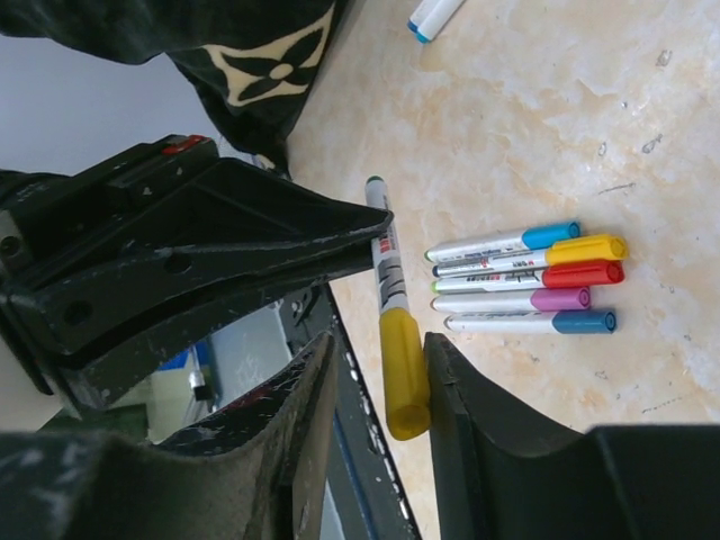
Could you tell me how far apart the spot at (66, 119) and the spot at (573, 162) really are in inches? about 28.3 in
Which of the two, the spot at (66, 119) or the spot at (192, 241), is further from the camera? the spot at (66, 119)
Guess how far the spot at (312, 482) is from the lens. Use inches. about 3.8 in
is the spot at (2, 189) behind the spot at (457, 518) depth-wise yes
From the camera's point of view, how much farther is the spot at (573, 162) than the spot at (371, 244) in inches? about 2.4 in
